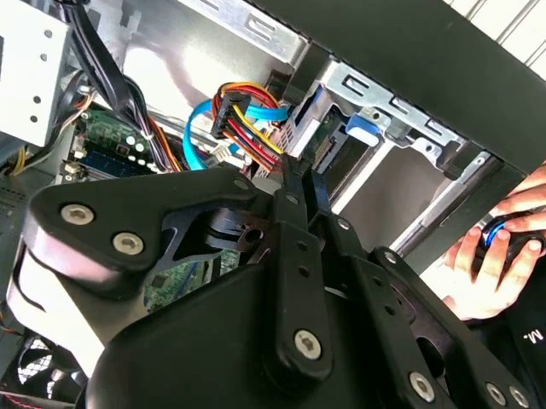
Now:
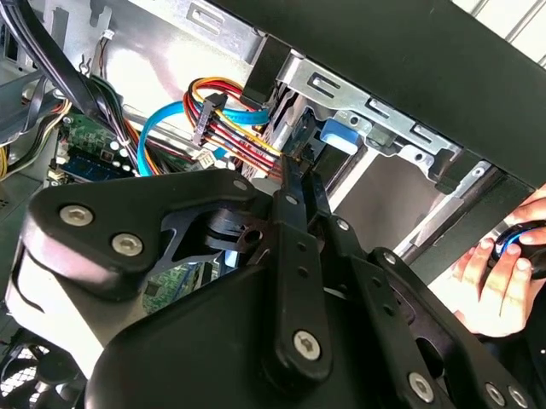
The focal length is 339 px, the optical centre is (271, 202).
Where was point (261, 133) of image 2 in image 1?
[279, 128]
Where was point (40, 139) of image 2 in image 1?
[57, 134]
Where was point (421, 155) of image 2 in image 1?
[430, 147]
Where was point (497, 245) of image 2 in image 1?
[484, 234]
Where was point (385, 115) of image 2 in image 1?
[404, 111]
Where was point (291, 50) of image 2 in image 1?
[329, 55]
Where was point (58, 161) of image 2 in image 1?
[76, 155]
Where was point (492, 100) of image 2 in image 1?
[494, 100]
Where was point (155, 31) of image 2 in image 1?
[175, 33]
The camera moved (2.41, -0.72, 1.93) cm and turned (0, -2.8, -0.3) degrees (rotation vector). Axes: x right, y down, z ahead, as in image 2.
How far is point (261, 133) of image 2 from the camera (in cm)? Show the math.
Match in image 1: (279, 128)
Lens distortion: small
Corrected for the turn = (279, 128) rotated by (0, 2.8, 0.3) degrees = (296, 128)
Shift in x = 296 - 261 = 35 px
Pixels from centre = 296 - 271 = 25 px
Depth = (focal length · move right - pixels from centre · move ahead) / shift = (339 · 2.41 - 25 · 1.93) / 35 = (816.99 - 48.25) / 35 = 768.74 / 35 = 22.0 cm
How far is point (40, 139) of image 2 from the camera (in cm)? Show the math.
Match in image 1: (57, 134)
Lens distortion: small
Corrected for the turn = (57, 134) rotated by (0, 2.8, 0.3) degrees = (80, 135)
Shift in x = 80 - 40 = 40 px
Pixels from centre = 80 - 271 = -191 px
Depth = (focal length · move right - pixels from centre · move ahead) / shift = (339 · 2.41 - (-191) · 1.93) / 40 = (816.99 - (-368.63)) / 40 = 1185.62 / 40 = 29.6 cm
